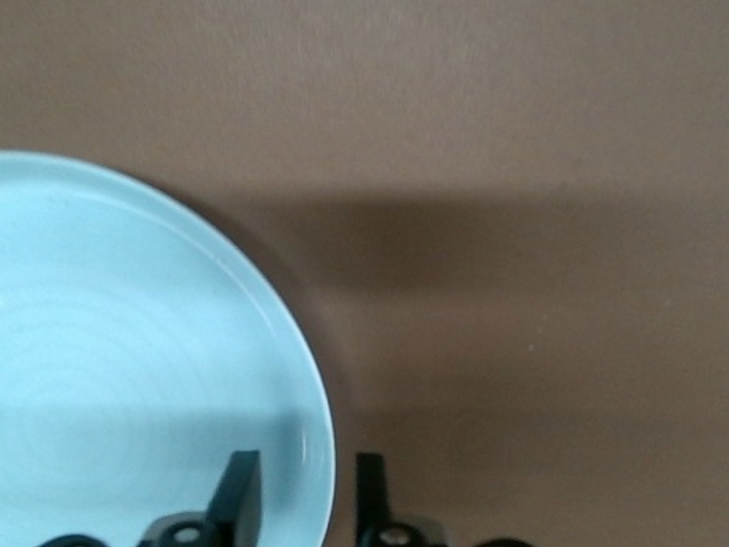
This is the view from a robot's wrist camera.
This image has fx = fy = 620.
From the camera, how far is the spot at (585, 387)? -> 0.191 meters
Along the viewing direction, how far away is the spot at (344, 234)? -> 0.184 meters
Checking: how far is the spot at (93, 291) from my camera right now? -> 0.188 meters
